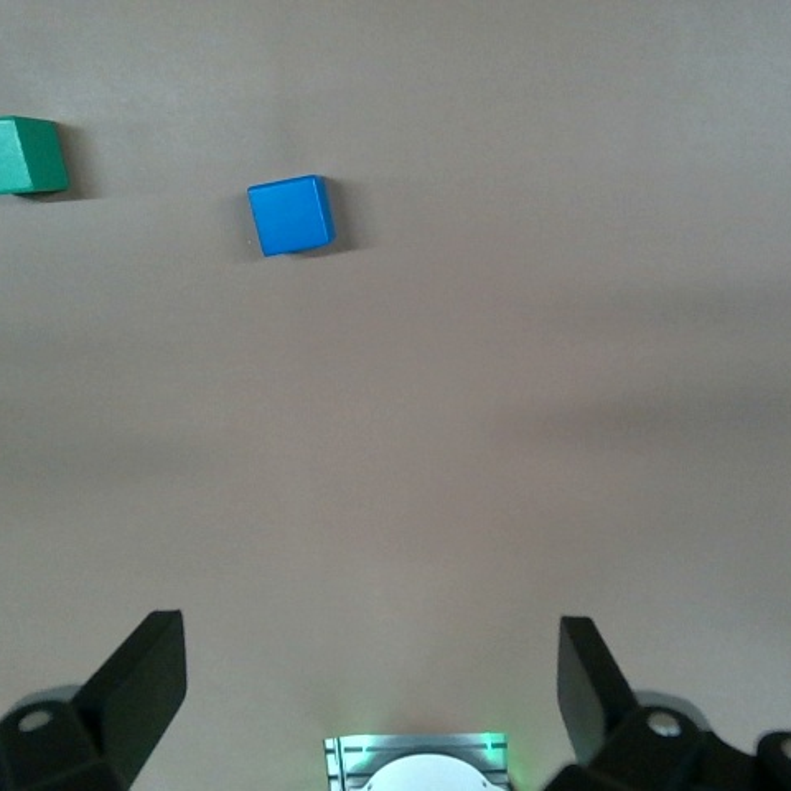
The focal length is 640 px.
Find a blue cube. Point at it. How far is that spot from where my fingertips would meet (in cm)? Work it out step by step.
Where the fingertips would meet: at (379, 630), depth ≈ 16.4 cm
Blue cube: at (290, 210), depth ≈ 45.3 cm
Ahead = object depth − fingertip depth = 45.3 − 16.4 = 28.9 cm
Right of the fingertips ≈ -8.2 cm
Down from the fingertips ≈ -19.3 cm
Straight-line distance = √(ahead² + right² + down²) = √(28.9² + (-8.2)² + (-19.3)²) = 35.7 cm
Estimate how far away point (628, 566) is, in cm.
60.4
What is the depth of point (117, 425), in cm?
55.8
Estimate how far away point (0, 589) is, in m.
0.614
